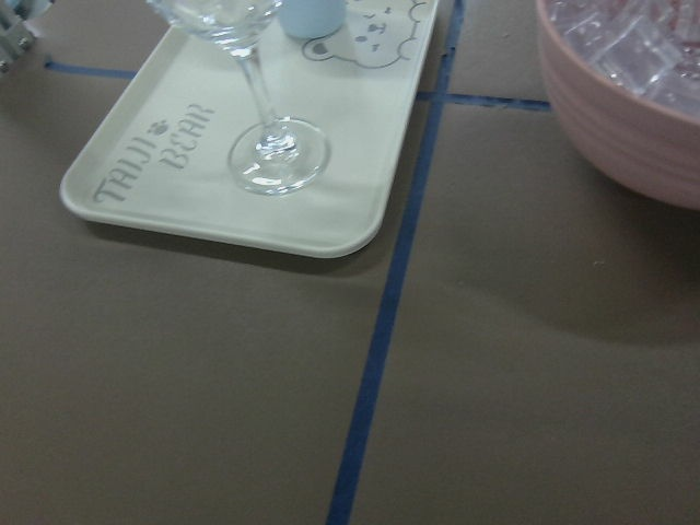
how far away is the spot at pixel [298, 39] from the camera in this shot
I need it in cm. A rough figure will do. 42 centimetres.
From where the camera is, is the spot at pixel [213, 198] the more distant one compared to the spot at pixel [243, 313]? Yes.
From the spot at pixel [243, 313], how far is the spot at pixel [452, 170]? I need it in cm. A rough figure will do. 16 centimetres.
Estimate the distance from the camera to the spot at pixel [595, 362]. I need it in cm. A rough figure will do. 26 centimetres.
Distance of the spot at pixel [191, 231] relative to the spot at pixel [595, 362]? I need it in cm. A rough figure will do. 25 centimetres.
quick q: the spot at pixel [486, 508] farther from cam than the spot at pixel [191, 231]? No.
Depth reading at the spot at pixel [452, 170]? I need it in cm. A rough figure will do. 33 centimetres.
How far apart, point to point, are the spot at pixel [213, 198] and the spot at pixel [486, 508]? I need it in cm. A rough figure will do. 24 centimetres.
